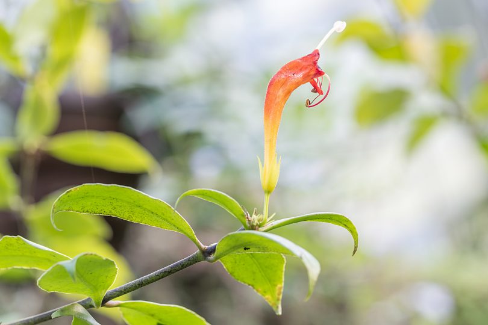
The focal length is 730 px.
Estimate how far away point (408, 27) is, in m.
0.53
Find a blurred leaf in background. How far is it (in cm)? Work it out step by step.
Position in the image: (379, 105)
Edges: (355, 115), (408, 94)
Span in the image = sqrt((408 - 355)^2 + (115 - 94)^2) = 57 px
True span ≈ 4.2 cm
Distance from the camera = focal length * true span / span in the image = 730 * 4.2 / 57 = 53.8 cm
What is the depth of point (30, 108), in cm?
41.0
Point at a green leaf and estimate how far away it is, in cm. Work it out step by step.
Position in the image: (123, 207)
Edges: (62, 194), (192, 229)
Span in the image = sqrt((192 - 62)^2 + (229 - 194)^2) = 135 px
True span ≈ 4.4 cm
Distance from the camera = focal length * true span / span in the image = 730 * 4.4 / 135 = 23.8 cm
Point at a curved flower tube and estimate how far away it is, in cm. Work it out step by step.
Position in the image: (278, 103)
Edges: (263, 222), (337, 21)
Span in the image = sqrt((337 - 263)^2 + (222 - 21)^2) = 214 px
True span ≈ 7.6 cm
Distance from the camera = focal length * true span / span in the image = 730 * 7.6 / 214 = 25.9 cm
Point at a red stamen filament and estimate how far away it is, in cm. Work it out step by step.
Position in the image: (325, 95)
Edges: (310, 106), (328, 76)
Span in the image = sqrt((328 - 310)^2 + (106 - 76)^2) = 35 px
True span ≈ 1.4 cm
Distance from the camera = focal length * true span / span in the image = 730 * 1.4 / 35 = 29.2 cm
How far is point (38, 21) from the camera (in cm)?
39.2
